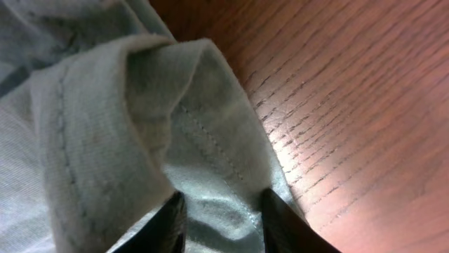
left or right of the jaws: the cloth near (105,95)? left
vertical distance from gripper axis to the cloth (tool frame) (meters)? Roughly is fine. up: 0.05 m
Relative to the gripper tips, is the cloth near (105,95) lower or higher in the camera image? higher
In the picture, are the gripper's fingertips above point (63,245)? yes
